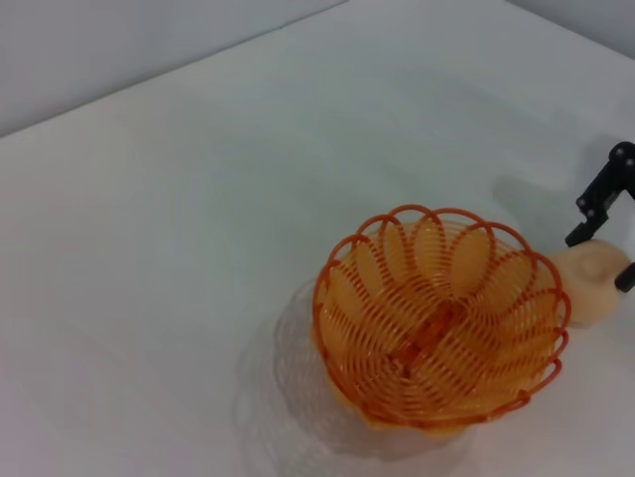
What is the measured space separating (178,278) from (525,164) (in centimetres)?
31.1

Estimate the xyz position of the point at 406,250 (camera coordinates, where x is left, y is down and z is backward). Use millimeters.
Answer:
(-67, 7, -424)

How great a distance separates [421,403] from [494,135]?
0.948 ft

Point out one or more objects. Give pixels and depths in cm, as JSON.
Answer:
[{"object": "yellow basket", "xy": [440, 321], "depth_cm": 39.9}]

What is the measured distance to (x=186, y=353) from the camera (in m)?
0.38

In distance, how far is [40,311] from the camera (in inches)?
15.17

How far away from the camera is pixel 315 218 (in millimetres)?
472

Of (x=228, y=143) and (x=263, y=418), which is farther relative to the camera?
(x=228, y=143)

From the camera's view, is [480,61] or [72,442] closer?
[72,442]

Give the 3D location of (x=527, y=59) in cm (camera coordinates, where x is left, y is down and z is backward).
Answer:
(-22.7, -19.1, -64.0)

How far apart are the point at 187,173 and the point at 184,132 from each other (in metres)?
0.05

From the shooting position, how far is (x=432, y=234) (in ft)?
1.41

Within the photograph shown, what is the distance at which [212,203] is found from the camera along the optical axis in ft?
1.54

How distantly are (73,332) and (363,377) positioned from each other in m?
0.18

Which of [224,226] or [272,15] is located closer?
[224,226]

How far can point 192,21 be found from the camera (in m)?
0.57

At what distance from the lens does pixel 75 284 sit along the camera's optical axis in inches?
15.89

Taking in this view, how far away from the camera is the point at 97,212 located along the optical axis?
44.9 centimetres
